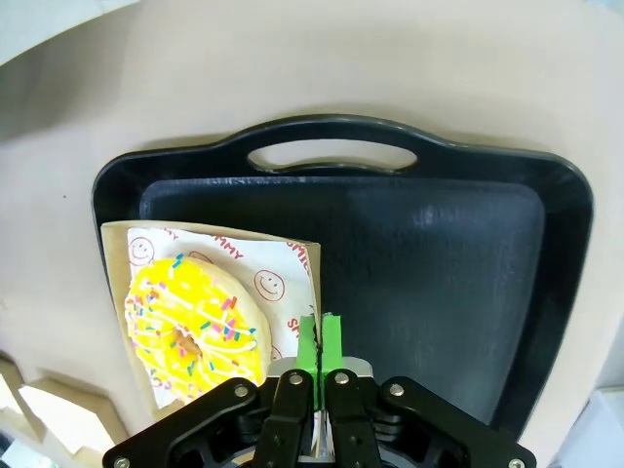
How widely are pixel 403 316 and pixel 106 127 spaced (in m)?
0.228

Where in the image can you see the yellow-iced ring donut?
(192, 326)

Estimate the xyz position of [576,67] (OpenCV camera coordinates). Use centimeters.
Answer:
(15.8, -10.4, 15.0)

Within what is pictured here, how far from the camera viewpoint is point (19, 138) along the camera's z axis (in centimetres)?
20.8

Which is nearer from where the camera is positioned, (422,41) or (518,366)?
(422,41)

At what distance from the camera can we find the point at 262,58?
6.90 inches

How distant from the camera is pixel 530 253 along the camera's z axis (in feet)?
0.615

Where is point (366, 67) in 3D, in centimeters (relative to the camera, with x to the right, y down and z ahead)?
(2.8, -9.2, 17.1)

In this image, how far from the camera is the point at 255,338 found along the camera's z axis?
0.530 feet

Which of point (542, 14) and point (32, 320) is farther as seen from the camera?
point (32, 320)

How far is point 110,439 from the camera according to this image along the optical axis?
0.294m

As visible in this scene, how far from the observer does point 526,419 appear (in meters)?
0.195

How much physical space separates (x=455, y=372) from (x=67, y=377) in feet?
1.212

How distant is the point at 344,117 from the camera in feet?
0.478

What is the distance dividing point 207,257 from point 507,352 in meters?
0.203

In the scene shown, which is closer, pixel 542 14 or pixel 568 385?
pixel 542 14

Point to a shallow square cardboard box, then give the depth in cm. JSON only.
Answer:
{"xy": [115, 273], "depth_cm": 18.3}

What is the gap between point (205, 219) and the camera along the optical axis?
0.673 ft

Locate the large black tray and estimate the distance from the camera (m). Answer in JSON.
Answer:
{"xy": [438, 253], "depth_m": 0.195}

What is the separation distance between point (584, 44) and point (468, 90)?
0.306 feet
